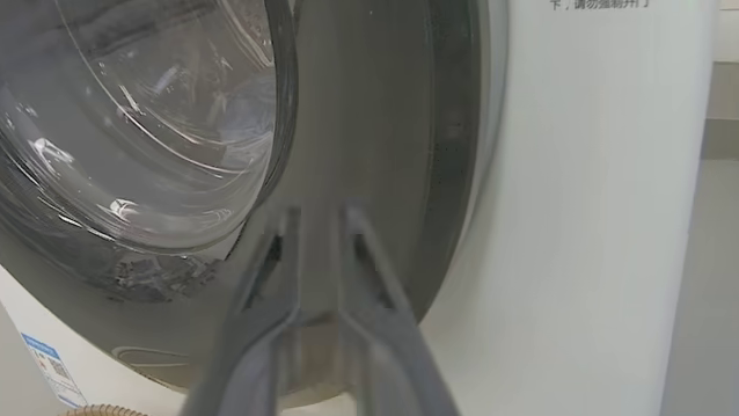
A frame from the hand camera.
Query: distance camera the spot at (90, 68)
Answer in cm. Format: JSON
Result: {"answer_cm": 39.8}
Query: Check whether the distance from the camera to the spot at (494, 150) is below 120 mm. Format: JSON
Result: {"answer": false}
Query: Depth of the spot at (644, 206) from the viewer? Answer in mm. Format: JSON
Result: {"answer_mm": 210}
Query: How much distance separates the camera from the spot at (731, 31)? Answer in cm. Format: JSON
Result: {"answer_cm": 85.2}
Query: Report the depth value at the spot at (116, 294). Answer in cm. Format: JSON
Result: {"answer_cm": 36.5}
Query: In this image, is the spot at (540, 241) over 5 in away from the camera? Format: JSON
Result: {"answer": true}
